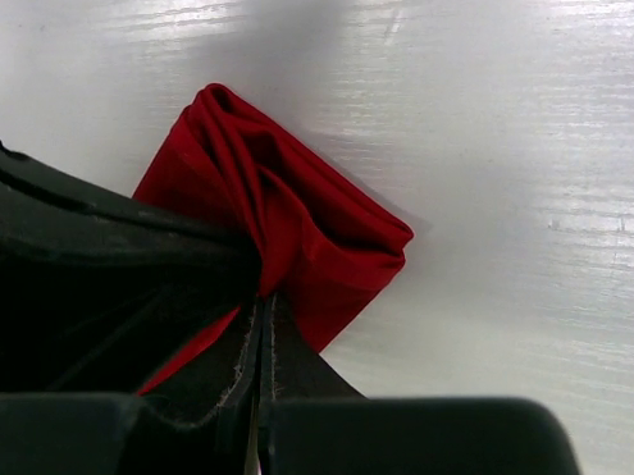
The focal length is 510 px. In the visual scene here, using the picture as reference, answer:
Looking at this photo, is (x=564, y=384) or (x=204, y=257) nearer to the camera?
(x=204, y=257)

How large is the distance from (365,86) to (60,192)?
88mm

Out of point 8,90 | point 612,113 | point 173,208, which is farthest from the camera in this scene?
point 8,90

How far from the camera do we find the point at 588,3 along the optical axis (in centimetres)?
12.6

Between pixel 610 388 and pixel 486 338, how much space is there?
1.52 inches

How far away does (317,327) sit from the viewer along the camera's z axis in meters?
0.166

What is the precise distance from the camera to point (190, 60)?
6.33 inches

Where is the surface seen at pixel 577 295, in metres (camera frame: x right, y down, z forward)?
(0.076, 0.017, 0.152)

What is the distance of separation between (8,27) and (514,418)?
210mm

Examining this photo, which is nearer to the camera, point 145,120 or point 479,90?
point 479,90

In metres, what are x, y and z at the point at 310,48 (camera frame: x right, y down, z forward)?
(-0.002, -0.056, 0.149)

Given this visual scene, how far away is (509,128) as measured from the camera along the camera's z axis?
141 millimetres

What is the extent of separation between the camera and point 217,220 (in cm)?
16.0

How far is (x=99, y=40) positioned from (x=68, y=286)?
102 millimetres

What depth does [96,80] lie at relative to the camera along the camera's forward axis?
17.3cm

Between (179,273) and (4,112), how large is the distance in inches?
4.75

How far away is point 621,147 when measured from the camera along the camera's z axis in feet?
0.443

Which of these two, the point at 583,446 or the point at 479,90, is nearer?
the point at 479,90

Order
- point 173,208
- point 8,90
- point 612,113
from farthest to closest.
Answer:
point 8,90 > point 173,208 > point 612,113

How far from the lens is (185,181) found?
0.156 meters

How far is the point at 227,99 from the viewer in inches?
6.15

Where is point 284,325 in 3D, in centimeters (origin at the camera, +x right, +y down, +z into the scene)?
(-0.7, 2.0, 11.6)

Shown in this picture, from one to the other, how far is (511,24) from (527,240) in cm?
5.9
